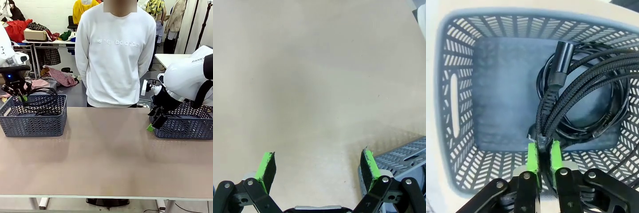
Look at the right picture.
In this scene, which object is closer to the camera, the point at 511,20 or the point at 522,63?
the point at 511,20

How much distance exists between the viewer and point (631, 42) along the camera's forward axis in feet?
0.749

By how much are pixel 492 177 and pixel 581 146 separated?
7.03 inches

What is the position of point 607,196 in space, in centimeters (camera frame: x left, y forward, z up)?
(-4.2, 8.6, -5.2)

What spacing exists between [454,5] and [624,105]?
357 mm

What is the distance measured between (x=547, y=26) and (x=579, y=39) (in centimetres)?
8.6

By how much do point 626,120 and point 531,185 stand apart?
0.913ft

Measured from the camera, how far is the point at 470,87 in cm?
28.3

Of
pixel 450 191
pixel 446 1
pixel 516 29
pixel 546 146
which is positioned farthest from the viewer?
pixel 450 191

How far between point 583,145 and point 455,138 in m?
0.231

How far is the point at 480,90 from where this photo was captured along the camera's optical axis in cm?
29.5

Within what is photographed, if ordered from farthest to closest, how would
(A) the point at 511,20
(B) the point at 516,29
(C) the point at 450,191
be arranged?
(C) the point at 450,191 → (B) the point at 516,29 → (A) the point at 511,20

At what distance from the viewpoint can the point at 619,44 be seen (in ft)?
0.837

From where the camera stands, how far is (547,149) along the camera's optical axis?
14.1 centimetres

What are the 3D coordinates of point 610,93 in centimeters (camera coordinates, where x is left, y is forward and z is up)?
(-14.5, 30.8, 2.5)

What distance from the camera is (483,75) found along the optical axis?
290 mm

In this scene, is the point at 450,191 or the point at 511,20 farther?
the point at 450,191

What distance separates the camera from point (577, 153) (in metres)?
0.323

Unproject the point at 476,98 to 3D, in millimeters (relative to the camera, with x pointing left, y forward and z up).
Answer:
(97, 297, 14)

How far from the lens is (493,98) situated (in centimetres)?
30.0

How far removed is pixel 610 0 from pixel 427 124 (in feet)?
1.407

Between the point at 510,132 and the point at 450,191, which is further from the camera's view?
the point at 450,191

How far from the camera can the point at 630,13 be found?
28.4 centimetres
